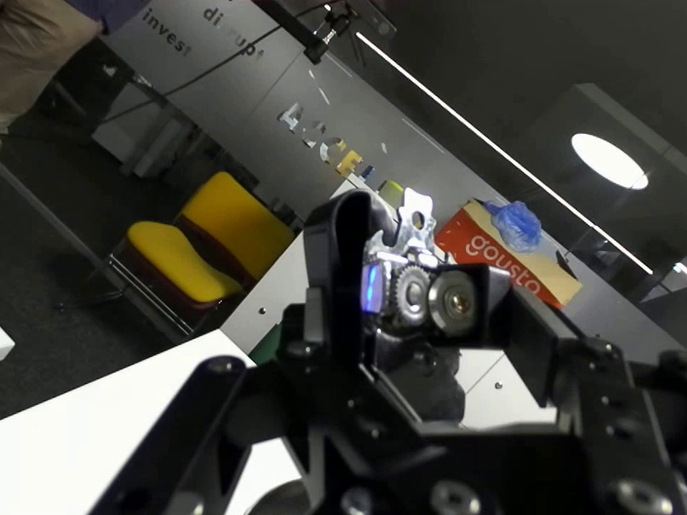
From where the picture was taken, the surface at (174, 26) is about 2.40 meters away.
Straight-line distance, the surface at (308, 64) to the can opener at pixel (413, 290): 2.32 meters.
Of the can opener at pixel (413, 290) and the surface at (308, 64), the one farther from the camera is the surface at (308, 64).
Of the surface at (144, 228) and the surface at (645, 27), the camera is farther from the surface at (645, 27).
